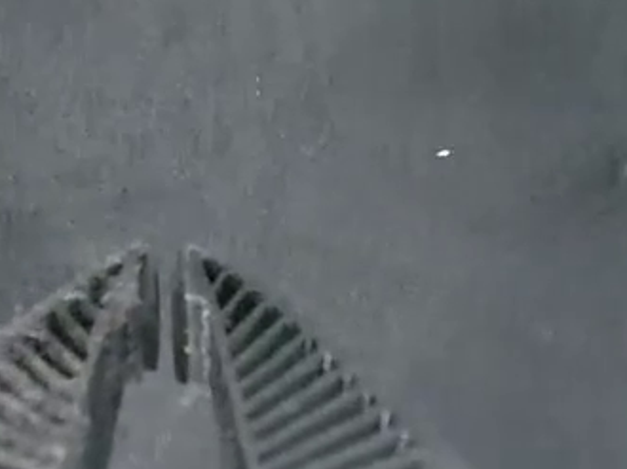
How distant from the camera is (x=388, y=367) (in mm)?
239

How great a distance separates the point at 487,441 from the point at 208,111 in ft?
0.384

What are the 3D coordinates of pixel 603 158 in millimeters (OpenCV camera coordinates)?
(78, -21, 243)

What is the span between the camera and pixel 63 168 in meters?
0.218

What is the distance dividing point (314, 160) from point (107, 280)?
11.5 cm

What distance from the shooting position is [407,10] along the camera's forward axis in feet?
0.751

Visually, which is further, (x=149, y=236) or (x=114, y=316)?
(x=149, y=236)

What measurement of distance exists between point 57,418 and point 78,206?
132 mm

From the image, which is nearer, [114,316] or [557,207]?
[114,316]

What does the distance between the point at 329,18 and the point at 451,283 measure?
0.078 meters

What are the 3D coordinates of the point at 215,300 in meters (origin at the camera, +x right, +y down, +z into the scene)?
(-0.013, 0.009, 0.118)

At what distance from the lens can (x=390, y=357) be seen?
0.239m

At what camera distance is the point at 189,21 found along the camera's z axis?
219 mm

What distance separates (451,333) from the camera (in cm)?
24.1

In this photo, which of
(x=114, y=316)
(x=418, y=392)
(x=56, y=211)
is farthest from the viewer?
(x=418, y=392)

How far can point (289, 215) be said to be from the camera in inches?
9.05

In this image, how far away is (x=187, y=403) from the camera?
0.754 feet

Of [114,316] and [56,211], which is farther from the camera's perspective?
[56,211]

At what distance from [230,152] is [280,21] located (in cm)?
3.7

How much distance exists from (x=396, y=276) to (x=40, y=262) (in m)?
0.094

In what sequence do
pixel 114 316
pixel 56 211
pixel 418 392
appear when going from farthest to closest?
pixel 418 392 → pixel 56 211 → pixel 114 316

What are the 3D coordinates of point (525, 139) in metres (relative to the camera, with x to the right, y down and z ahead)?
(0.056, -0.026, 0.239)

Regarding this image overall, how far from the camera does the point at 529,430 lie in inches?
9.77
